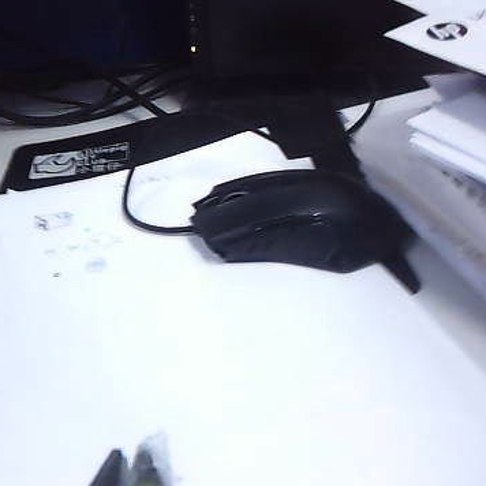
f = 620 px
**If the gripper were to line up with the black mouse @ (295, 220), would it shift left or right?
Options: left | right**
right

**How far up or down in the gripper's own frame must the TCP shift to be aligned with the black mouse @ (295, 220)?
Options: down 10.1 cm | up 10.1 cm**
down 10.1 cm

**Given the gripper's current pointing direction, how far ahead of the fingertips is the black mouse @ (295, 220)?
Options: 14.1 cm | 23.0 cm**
23.0 cm

